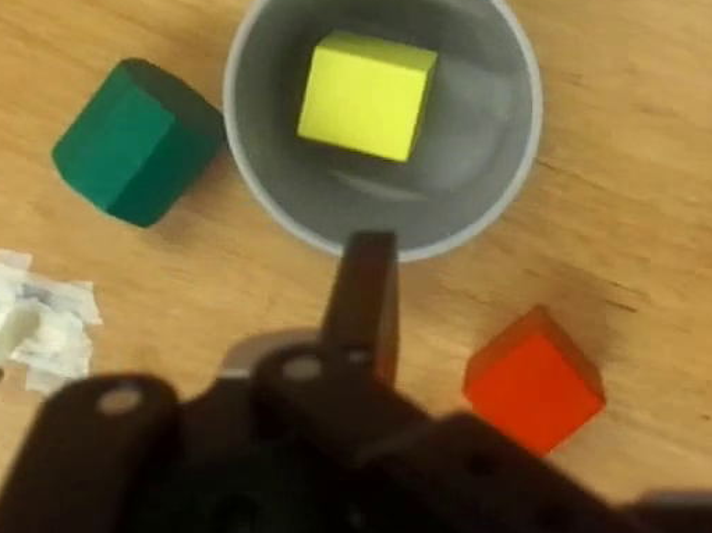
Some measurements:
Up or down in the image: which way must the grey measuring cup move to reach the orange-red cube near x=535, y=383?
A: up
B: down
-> B
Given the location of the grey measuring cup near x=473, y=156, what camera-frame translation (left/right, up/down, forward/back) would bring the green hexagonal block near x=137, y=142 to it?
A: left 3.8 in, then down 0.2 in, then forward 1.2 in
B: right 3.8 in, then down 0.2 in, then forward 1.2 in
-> B
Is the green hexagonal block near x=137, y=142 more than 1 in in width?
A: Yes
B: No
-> A
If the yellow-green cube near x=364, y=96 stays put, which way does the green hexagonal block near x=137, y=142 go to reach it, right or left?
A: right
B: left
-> A
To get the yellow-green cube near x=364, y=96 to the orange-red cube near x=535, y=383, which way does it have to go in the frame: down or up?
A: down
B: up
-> A
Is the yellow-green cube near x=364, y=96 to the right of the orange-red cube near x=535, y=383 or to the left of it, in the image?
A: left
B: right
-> A
